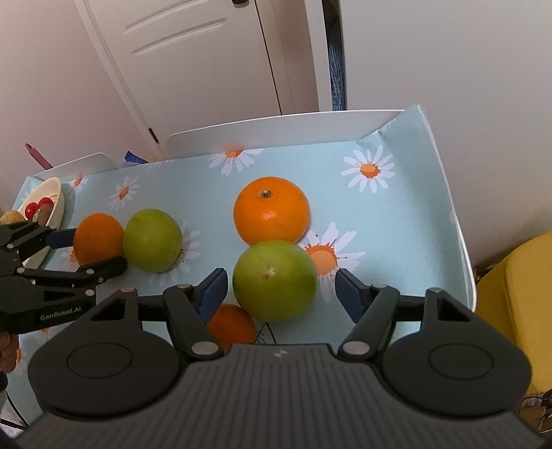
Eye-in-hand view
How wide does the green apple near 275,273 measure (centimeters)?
4.5 cm

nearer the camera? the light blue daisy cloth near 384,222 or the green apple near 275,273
the green apple

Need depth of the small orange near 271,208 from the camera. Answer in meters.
0.178 m or so.

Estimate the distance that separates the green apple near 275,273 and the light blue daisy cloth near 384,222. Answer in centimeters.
Approximately 11.7 cm.

